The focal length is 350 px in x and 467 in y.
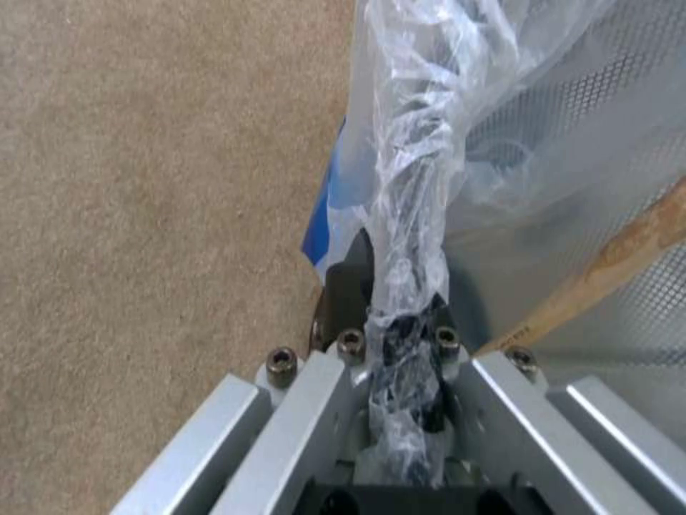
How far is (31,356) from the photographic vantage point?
0.30m

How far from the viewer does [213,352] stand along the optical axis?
0.34 meters

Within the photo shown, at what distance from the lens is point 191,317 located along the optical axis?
343 millimetres

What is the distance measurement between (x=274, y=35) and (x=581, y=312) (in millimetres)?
415

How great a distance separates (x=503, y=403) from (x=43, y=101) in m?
0.48

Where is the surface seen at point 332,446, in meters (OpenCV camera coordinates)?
(-0.003, 0.034, 0.084)

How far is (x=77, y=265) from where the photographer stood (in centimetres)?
33.0

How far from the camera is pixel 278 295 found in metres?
0.37

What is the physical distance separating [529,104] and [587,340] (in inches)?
4.58

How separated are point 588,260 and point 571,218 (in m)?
0.02

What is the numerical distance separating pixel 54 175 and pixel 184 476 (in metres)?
0.40

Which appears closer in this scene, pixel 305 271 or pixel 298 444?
pixel 298 444

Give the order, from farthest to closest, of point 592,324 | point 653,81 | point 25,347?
point 25,347 > point 592,324 > point 653,81

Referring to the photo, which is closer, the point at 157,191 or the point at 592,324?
the point at 592,324

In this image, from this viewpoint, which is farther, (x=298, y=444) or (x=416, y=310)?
(x=416, y=310)

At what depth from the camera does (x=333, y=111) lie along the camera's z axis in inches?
17.40

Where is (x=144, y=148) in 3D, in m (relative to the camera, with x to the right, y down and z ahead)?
(-0.217, -0.091, 0.374)

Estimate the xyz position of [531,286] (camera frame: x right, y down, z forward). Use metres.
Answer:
(0.129, 0.014, 0.238)

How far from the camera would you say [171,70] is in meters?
0.40

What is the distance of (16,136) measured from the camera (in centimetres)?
34.5

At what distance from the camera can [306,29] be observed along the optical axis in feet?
1.52

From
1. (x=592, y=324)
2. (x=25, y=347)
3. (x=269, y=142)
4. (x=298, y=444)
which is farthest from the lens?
(x=269, y=142)

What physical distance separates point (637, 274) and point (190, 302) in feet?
1.16
